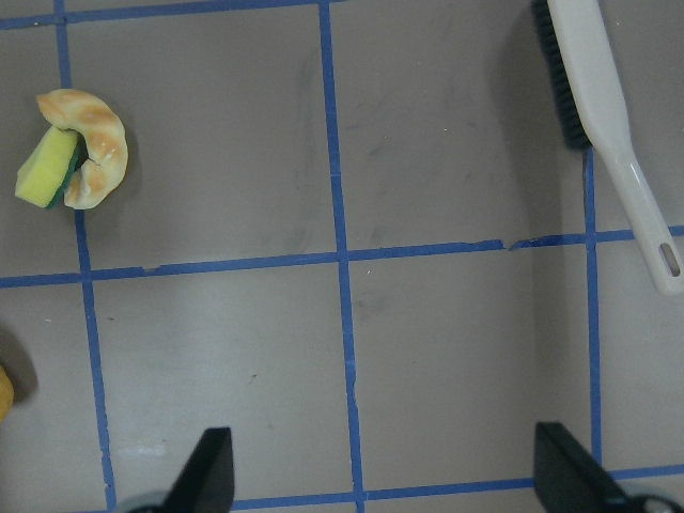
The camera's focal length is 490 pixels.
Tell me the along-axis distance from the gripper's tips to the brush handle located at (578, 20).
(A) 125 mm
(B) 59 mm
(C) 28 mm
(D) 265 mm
D
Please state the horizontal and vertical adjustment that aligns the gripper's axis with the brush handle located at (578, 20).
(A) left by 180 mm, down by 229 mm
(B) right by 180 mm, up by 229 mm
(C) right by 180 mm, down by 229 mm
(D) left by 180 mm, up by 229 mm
B
